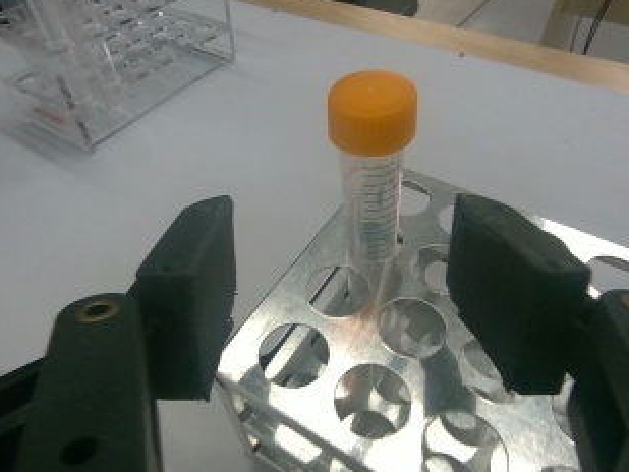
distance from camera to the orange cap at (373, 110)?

0.098 meters

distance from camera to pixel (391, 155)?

0.106 meters

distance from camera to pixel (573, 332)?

0.076 meters

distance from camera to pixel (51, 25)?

0.261 meters

